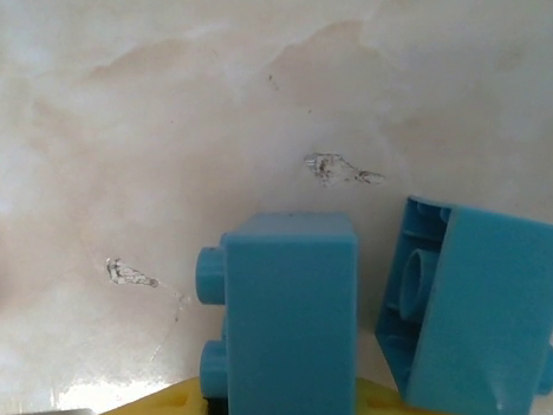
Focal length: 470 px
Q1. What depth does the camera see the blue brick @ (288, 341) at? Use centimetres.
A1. Looks like 6.8 cm.

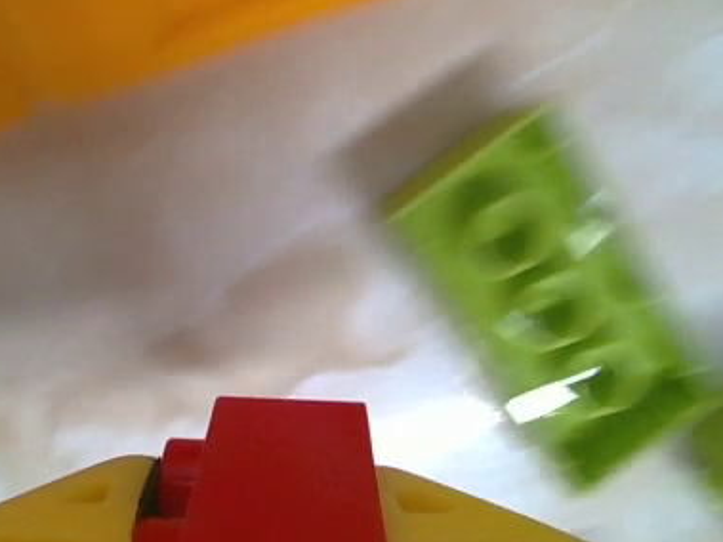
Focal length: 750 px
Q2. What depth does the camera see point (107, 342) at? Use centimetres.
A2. Looks like 12.6 cm.

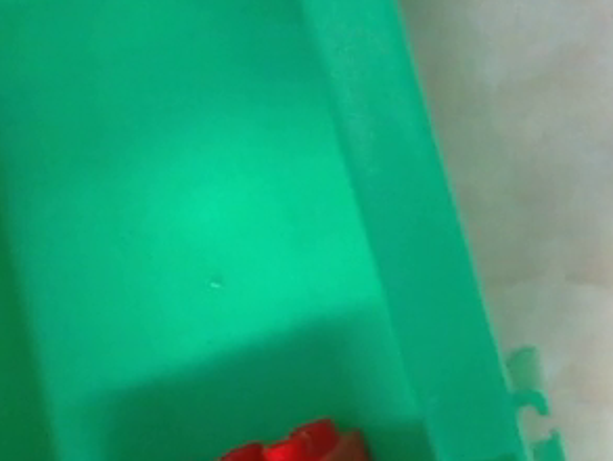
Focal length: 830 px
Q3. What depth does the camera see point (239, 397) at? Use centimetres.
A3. Looks like 17.8 cm.

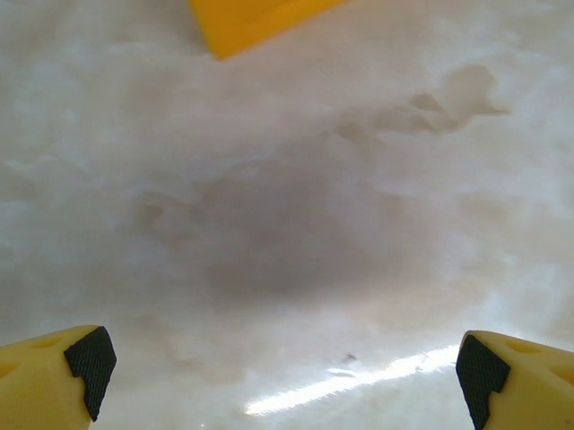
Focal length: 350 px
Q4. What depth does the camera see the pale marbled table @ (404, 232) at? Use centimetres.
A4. Looks like 15.9 cm.

